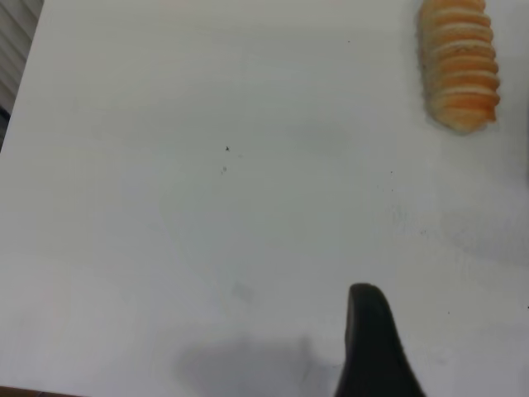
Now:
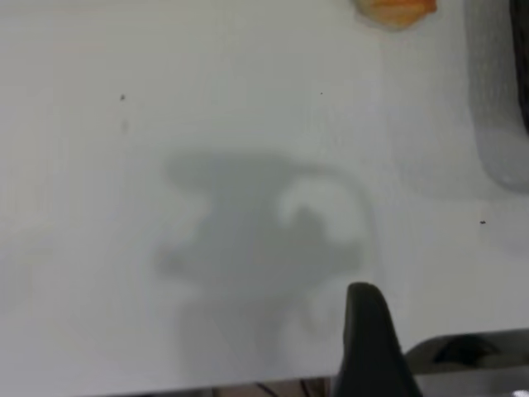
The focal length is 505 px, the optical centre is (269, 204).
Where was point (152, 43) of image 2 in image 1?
[259, 113]
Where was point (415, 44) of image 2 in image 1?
[475, 147]
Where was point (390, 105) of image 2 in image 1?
[450, 191]
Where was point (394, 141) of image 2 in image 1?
[451, 221]
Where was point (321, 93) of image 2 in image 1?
[391, 172]
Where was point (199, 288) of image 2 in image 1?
[255, 319]
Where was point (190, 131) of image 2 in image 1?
[275, 183]
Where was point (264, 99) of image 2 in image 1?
[342, 168]
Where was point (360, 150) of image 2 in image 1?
[420, 223]
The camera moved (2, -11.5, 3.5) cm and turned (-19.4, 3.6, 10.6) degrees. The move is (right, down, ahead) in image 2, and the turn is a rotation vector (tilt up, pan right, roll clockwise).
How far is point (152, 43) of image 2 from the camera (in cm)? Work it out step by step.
In image 1: (259, 113)
Lens distortion: small
Without the rotation = (259, 113) rotated by (19.4, -3.6, -10.6) degrees = (187, -76)
Shift in y = -76 − 43 = -119 px
Pixels from centre = -76 − 204 = -280 px
Depth = (focal length × move down − pixels from centre × move ahead) / shift = (505 × (-11.5) − (-280) × 3.5) / (-119) = (-5807.5 − (-980)) / (-119) = -4827.5 / (-119) = 40.6 cm
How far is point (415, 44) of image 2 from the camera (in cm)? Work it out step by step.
In image 1: (475, 147)
Lens distortion: small
Without the rotation = (475, 147) rotated by (19.4, -3.6, -10.6) degrees = (428, -75)
Shift in y = -75 − 44 = -119 px
Pixels from centre = -75 − 204 = -279 px
Depth = (focal length × move down − pixels from centre × move ahead) / shift = (505 × (-11.5) − (-279) × 3.5) / (-119) = (-5807.5 − (-976.5)) / (-119) = -4831 / (-119) = 40.6 cm
